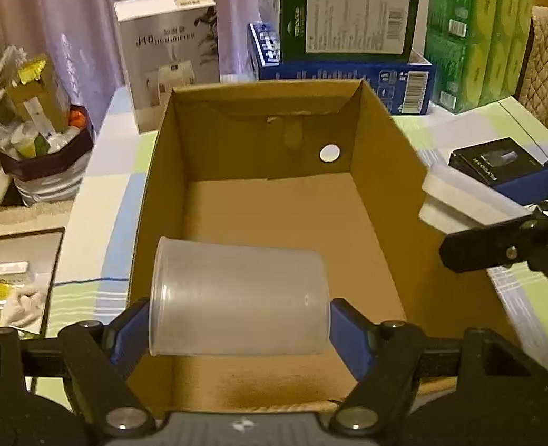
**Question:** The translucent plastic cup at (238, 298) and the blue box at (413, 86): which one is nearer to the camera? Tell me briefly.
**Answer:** That's the translucent plastic cup.

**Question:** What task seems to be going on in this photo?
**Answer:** The gripper seems to be putting a translucent cylindrical object into an open box or taking it out.

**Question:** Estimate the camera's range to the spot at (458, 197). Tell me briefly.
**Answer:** 16 centimeters from the camera.

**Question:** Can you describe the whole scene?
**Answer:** A black and blue gripper holds a translucent, cup-like object over an open brown box. The box sits on a pale checked surface, with several printed cartons behind it. A bin full of mixed items stands to the left, near a purple curtain.

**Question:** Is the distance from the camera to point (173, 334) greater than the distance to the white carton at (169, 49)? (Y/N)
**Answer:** N

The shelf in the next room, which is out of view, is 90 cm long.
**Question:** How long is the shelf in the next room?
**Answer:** The shelf in the next room is 90 cm long.

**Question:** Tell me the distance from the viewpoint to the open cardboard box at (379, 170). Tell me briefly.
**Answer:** It's about 39 centimeters away.

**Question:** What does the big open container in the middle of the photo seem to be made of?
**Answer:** Brown cardboard

